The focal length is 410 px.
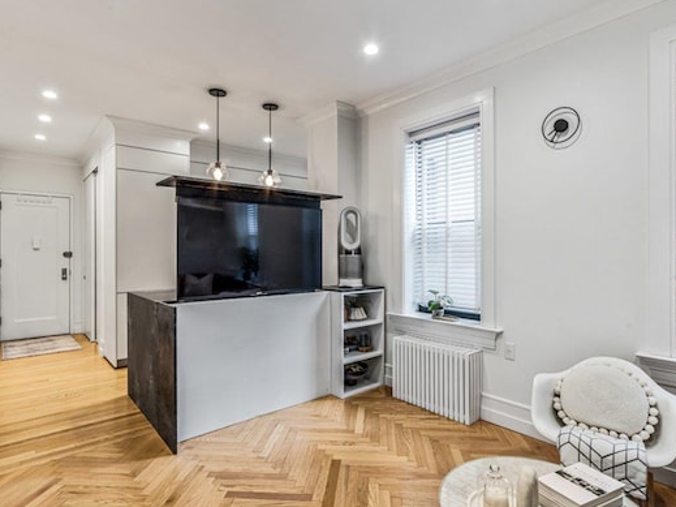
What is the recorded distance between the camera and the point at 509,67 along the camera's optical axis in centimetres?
293

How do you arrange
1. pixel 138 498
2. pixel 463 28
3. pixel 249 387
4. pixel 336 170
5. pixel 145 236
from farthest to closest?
pixel 145 236
pixel 336 170
pixel 249 387
pixel 463 28
pixel 138 498

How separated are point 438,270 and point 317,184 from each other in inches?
62.0

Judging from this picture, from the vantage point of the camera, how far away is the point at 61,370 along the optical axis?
4557 millimetres

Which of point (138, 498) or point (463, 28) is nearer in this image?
point (138, 498)

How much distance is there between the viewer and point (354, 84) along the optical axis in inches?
141

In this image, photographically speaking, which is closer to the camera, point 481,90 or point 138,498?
point 138,498

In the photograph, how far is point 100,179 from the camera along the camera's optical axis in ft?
17.1

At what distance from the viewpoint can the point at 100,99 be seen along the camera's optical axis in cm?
404

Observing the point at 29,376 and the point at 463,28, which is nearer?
the point at 463,28

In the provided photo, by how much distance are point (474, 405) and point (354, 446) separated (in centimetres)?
98

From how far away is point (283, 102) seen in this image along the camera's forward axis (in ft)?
13.3

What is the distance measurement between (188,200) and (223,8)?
1.26 m

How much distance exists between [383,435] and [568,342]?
1.39 meters

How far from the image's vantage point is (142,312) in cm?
326

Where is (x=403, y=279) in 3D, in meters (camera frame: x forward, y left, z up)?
(3.71, -0.60, -0.24)

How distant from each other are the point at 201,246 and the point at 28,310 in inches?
186

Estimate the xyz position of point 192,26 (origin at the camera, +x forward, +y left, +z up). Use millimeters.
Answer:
(2716, 926, 1448)

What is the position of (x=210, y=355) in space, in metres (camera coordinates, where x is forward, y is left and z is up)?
(2.97, 0.90, -0.72)

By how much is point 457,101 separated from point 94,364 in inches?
186

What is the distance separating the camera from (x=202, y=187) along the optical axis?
10.1 feet

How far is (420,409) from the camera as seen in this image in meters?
3.29

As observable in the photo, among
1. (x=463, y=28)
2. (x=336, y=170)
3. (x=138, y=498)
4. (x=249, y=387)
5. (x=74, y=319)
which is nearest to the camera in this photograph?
(x=138, y=498)
